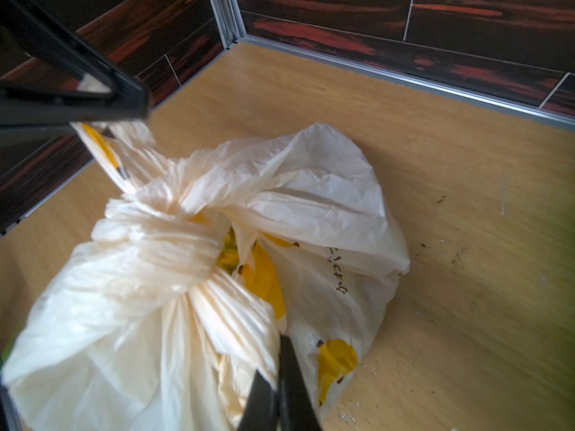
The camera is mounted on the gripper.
> please estimate depth for the point at (101, 276)
Measure in metres. Roughly is fine. Answer in JSON.
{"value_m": 0.08}
> Find the distance between the point at (360, 52) and the camera. Measure in metres. Roughly is fine. Answer in JSON.
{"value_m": 0.51}
> Give me the direct distance from the point at (360, 52) to the point at (478, 45). Measure in metres. Roughly is fine. Answer in JSON.
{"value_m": 0.20}
> How far back from the lens is the point at (484, 140), in metres? Roughly is fine. Answer in JSON.
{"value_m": 0.37}
